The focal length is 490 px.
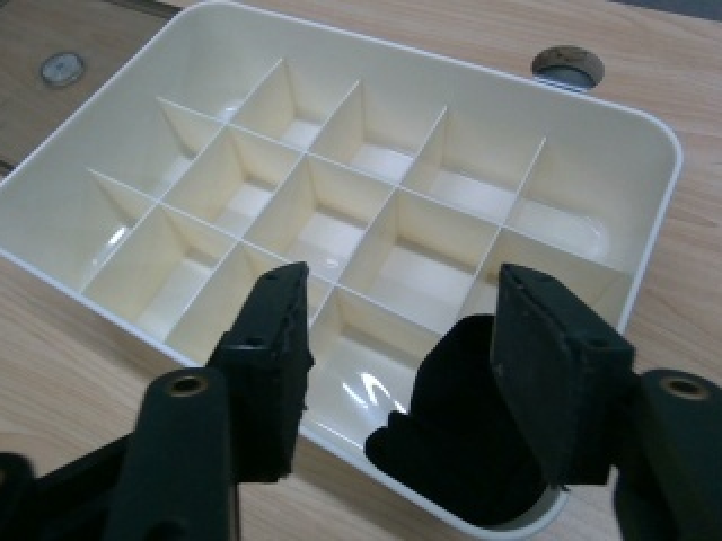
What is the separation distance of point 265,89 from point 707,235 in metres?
0.277

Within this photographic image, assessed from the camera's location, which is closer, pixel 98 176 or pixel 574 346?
pixel 574 346

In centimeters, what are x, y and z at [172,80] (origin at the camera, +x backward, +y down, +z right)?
(-31.4, -12.3, -12.1)

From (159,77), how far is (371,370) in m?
0.223

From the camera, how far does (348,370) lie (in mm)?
258

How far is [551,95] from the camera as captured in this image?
0.238 m

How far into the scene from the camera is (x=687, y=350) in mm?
246

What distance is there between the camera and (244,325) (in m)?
0.079

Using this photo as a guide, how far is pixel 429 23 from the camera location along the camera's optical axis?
39.1cm

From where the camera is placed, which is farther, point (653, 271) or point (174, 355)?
point (653, 271)

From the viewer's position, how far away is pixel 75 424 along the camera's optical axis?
263 millimetres

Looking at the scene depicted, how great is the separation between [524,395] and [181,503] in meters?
0.060

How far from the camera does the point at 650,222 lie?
20.6 cm

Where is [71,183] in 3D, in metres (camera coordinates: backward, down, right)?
(-0.280, -0.050, -0.167)

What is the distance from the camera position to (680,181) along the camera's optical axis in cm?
29.4

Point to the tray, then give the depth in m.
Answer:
(53, 240), 0.280 m

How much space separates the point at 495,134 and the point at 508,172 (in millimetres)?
28

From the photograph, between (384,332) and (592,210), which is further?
(592,210)
